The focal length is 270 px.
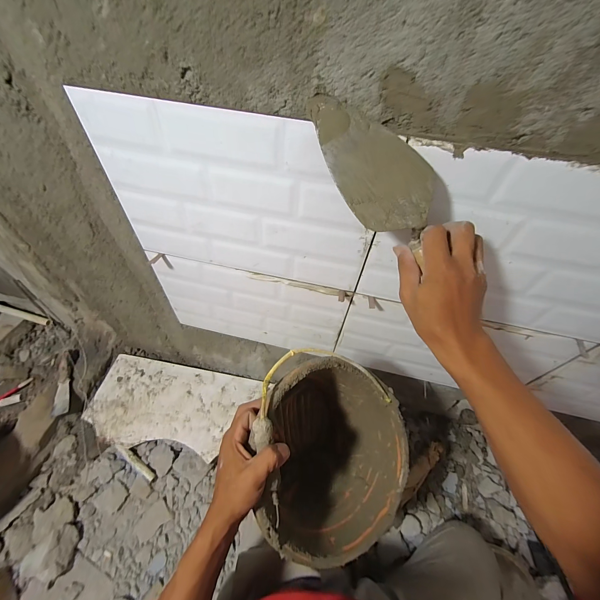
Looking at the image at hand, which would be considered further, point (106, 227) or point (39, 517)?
point (39, 517)

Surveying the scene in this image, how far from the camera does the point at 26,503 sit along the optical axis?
2.202 ft

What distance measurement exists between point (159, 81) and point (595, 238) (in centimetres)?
54.2

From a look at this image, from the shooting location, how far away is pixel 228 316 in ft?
2.061

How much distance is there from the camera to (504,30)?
9.04 inches

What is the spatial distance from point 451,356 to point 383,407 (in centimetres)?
23.4

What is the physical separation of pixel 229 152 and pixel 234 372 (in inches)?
29.43

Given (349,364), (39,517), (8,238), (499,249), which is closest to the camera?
(499,249)

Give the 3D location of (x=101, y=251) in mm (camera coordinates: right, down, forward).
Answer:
(-424, -103, 567)

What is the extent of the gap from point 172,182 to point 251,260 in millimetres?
168

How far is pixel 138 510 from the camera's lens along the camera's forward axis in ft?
2.302

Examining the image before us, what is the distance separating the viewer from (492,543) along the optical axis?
699 millimetres

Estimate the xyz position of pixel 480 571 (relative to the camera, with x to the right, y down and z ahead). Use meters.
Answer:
(0.359, 0.540, 0.545)

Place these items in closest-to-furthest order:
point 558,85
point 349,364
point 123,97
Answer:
point 558,85
point 123,97
point 349,364

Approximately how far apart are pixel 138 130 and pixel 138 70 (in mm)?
60

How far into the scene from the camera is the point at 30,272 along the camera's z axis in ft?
2.192

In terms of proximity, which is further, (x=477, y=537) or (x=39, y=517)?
(x=39, y=517)

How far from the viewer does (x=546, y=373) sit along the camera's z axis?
53.2 cm

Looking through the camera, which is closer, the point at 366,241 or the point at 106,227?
the point at 366,241

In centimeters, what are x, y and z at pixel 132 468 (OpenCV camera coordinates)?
(-46.5, 46.7, 74.2)

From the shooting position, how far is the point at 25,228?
0.561 m

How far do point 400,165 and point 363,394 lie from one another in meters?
0.380

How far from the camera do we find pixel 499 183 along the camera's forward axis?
29.8 cm
